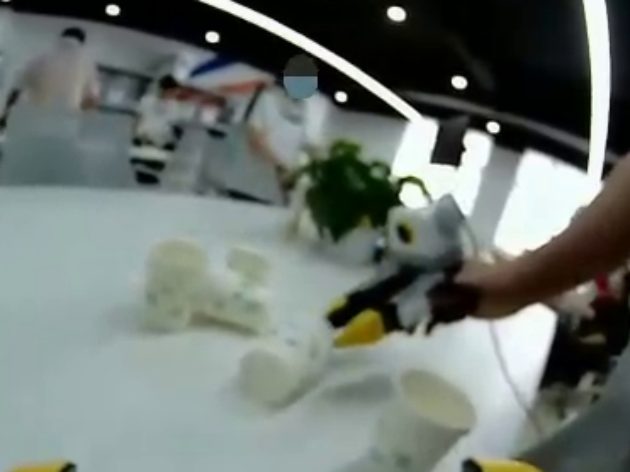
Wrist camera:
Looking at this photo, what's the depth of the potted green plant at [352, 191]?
83.5 cm

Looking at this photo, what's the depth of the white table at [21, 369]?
21.7 cm

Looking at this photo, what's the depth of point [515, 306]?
37.1 cm

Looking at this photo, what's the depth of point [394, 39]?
378.6 cm

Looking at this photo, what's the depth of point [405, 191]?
89.5 cm

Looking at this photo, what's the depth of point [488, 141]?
507.9 cm

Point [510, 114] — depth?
415.3 cm

